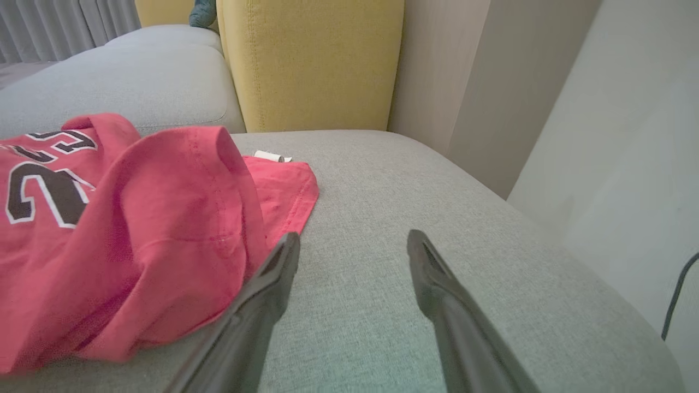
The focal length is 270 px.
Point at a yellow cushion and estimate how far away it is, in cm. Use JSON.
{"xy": [312, 51], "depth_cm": 46.3}
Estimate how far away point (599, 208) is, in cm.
49.7
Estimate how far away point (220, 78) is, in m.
0.807
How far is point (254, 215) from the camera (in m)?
0.169
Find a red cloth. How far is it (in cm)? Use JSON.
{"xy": [117, 280], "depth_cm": 12.4}
